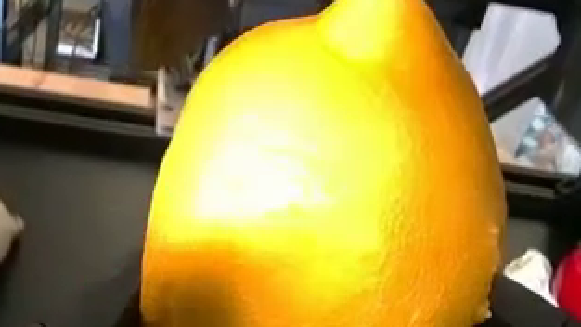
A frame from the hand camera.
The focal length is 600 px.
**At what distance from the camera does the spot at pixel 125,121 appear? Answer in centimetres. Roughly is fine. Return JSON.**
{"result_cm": 55}

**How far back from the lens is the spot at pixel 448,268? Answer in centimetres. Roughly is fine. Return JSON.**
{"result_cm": 7}

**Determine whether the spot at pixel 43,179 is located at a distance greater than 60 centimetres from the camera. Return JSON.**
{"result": false}

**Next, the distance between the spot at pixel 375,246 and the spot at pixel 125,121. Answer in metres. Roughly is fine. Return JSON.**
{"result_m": 0.51}

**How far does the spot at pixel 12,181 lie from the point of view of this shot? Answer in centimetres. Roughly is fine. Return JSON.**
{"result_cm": 42}

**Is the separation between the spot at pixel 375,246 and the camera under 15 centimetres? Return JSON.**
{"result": true}

